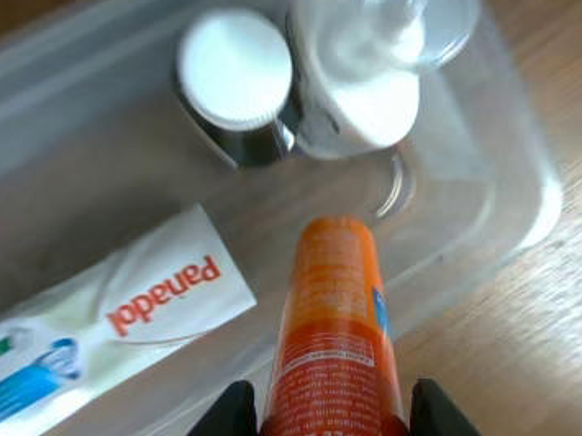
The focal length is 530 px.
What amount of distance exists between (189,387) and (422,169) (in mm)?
161

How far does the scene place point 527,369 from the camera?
0.953ft

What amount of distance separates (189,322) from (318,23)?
13.5 centimetres

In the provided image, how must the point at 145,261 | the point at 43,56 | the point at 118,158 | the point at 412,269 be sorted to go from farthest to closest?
the point at 412,269
the point at 118,158
the point at 145,261
the point at 43,56

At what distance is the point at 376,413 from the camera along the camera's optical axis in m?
0.08

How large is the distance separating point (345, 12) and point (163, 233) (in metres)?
0.13

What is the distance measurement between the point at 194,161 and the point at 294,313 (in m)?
0.16

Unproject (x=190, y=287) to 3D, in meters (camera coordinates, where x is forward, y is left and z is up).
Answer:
(0.230, 0.042, -0.029)

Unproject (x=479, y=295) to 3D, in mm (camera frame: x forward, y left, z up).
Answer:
(283, -103, -43)

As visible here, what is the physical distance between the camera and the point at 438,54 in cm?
12.2

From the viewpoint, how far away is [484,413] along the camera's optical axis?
28.9 centimetres

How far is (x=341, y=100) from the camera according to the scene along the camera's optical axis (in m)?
0.16

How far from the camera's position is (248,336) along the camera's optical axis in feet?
0.89

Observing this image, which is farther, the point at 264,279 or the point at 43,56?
the point at 264,279

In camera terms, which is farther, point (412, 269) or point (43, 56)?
point (412, 269)

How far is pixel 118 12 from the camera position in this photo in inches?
6.51

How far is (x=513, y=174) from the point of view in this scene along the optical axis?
0.18m

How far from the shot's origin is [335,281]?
11.7cm

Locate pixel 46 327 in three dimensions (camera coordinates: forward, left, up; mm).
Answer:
(223, 98, -44)

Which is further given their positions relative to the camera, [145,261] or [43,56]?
[145,261]

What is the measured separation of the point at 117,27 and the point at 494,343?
240 millimetres

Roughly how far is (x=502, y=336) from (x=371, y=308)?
0.21m

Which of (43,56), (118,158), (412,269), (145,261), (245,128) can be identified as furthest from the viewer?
(412,269)
